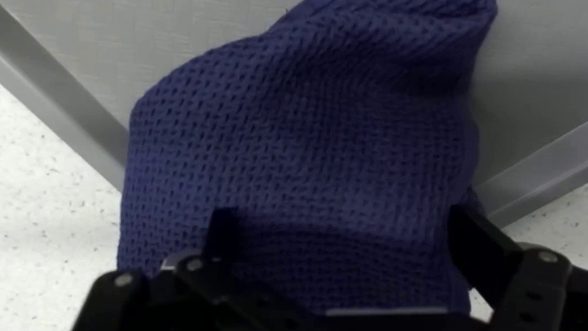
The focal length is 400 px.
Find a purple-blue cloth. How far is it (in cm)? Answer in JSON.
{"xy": [306, 128], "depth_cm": 15.2}
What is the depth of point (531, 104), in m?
0.196
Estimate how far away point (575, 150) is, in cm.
20.1
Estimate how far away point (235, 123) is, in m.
0.149
